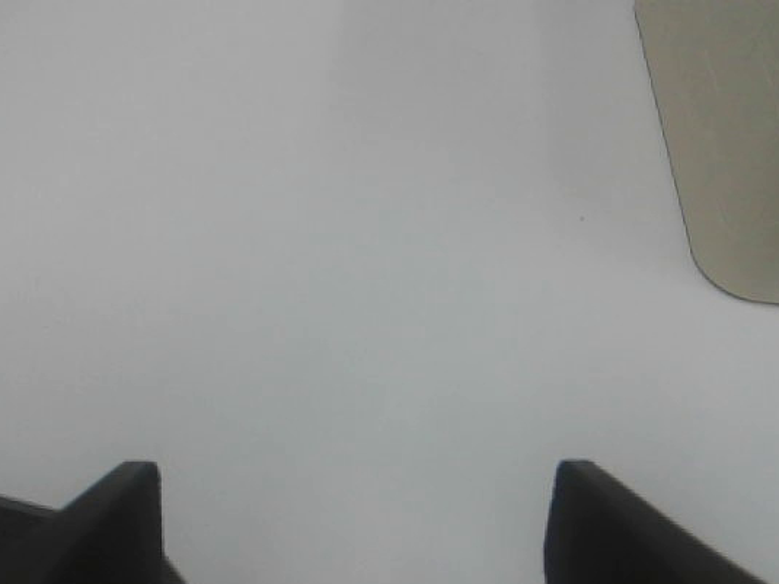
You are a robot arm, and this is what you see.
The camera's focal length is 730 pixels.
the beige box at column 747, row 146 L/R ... right
